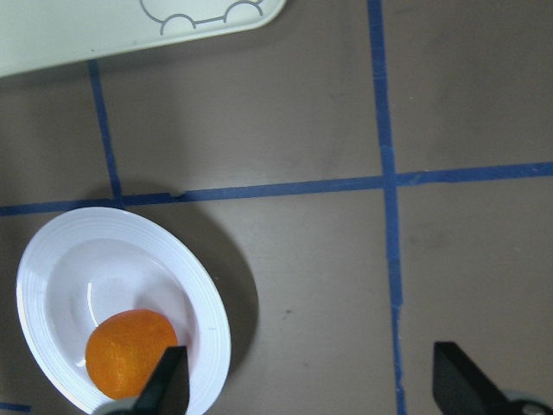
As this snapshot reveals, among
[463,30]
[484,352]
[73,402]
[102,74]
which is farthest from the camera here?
[73,402]

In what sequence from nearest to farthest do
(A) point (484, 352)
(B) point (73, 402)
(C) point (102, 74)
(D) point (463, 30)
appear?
(D) point (463, 30) < (A) point (484, 352) < (C) point (102, 74) < (B) point (73, 402)

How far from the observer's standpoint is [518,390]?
314 millimetres

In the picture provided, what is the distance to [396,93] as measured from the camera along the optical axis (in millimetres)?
292

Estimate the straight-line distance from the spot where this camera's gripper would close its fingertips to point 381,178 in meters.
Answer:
0.181

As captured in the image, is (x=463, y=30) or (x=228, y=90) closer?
(x=463, y=30)

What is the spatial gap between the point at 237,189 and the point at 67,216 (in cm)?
15.1

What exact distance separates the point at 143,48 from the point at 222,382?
0.958 ft

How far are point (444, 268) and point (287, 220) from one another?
0.424 feet

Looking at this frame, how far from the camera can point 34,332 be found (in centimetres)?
39.4

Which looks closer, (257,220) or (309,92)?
(309,92)

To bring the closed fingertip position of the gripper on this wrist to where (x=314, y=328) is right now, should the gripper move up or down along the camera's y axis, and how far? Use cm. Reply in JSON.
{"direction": "down", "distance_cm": 4.8}

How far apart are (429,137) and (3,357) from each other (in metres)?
0.514

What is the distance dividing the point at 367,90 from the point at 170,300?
254mm

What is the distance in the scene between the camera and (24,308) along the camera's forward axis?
15.27 inches

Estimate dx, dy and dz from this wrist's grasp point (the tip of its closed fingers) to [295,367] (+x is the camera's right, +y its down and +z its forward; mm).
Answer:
(2, 87, 203)

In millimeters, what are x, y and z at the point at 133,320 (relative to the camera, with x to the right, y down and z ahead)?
(-129, 100, 346)

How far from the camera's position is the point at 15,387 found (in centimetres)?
46.5

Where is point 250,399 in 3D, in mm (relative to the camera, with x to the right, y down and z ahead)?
(-30, 187, 383)

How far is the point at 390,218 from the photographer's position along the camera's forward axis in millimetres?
312

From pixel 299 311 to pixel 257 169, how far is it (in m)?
0.130

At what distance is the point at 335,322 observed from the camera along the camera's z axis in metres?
0.343

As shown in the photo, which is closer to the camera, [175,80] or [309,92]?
[309,92]

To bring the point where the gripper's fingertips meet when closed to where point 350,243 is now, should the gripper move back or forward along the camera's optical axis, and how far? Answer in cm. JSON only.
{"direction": "forward", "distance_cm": 16.5}

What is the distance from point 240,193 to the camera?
34.0 centimetres

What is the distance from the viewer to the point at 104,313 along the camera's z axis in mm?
396

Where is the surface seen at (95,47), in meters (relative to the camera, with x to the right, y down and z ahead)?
(-0.160, -0.134, 0.341)
